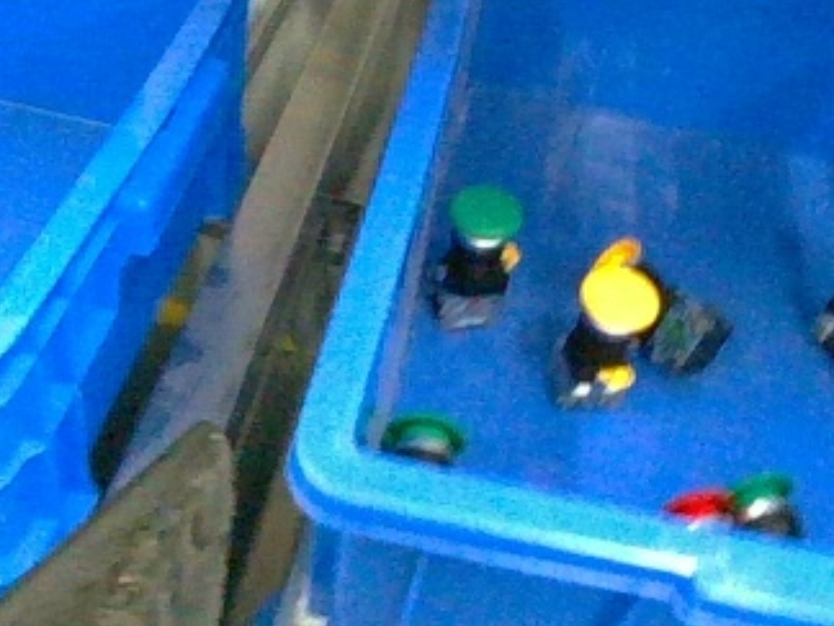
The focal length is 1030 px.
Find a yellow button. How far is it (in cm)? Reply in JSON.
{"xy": [616, 294], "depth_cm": 50.6}
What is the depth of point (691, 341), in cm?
55.9
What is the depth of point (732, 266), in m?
0.66
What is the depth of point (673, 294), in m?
0.57
